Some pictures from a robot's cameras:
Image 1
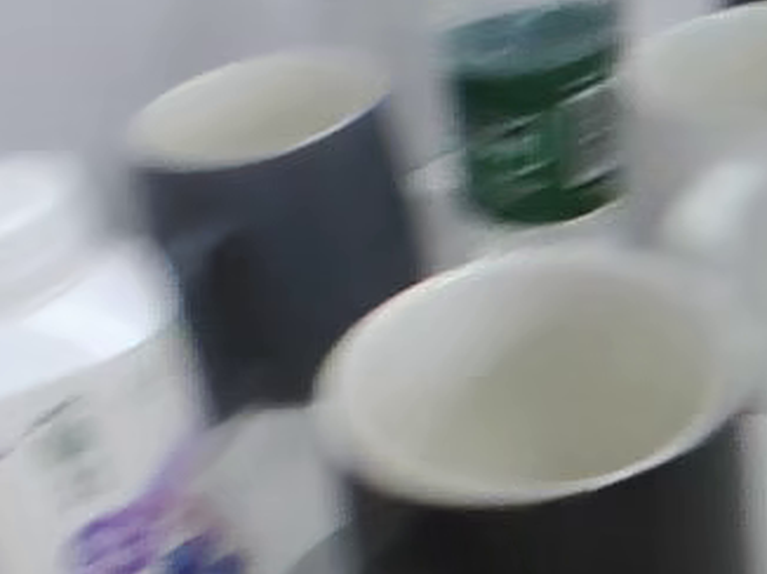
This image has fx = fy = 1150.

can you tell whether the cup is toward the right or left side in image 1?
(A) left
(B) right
A
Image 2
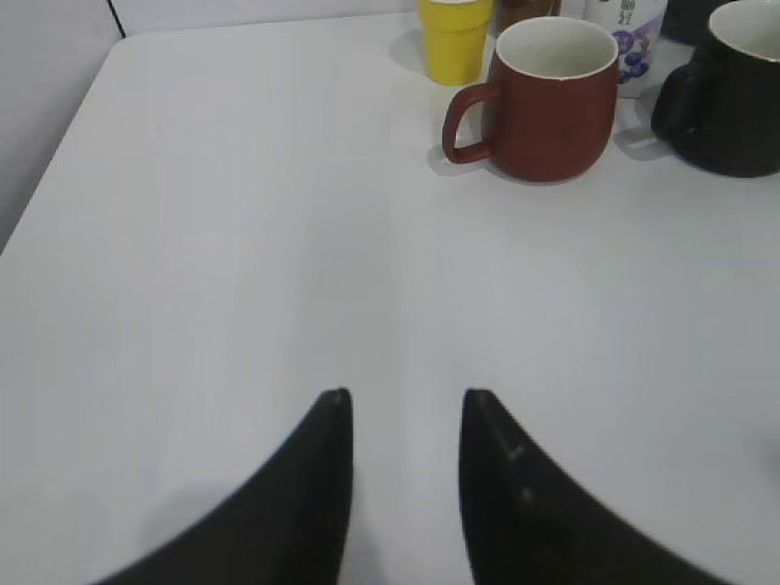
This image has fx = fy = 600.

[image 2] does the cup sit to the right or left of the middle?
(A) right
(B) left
A
